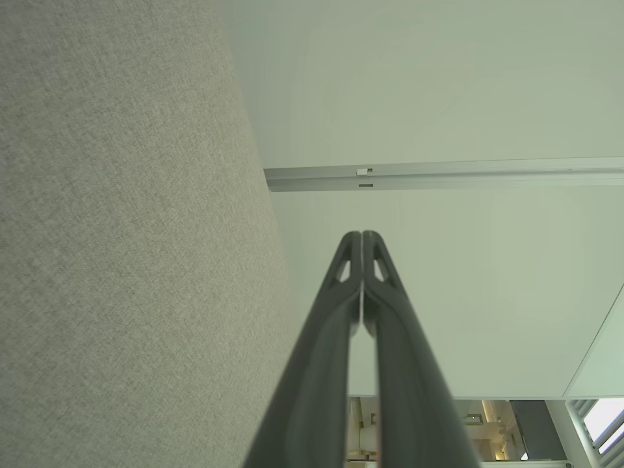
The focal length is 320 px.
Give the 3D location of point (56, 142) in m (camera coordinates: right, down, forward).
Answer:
(-0.116, -0.042, 0.155)

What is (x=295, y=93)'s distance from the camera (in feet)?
2.020

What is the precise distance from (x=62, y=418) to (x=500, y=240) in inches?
30.29

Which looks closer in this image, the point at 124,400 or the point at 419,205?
the point at 124,400

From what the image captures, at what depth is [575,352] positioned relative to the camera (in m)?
0.841

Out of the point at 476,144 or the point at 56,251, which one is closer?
the point at 56,251

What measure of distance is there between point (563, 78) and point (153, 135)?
610mm

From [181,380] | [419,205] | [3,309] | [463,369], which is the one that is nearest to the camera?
[3,309]

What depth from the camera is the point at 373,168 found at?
0.662 metres

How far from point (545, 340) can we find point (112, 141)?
107.0 cm

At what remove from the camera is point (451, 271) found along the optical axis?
768 millimetres

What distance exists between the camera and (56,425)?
15.5 centimetres

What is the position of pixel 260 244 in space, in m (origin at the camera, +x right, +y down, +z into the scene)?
(-0.061, 0.012, 0.396)

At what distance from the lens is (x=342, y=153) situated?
2.217 ft

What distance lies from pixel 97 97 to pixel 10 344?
0.403 ft

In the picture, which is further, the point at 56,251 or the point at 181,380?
the point at 181,380

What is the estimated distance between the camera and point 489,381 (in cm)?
96.8

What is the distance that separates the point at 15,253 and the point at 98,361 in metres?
0.071

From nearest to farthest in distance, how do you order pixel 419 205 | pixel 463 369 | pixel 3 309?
pixel 3 309, pixel 419 205, pixel 463 369

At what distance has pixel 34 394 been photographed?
0.480ft

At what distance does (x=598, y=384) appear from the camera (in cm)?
90.0

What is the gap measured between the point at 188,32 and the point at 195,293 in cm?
20.8

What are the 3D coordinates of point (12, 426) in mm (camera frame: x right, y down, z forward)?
(-121, 78, 137)
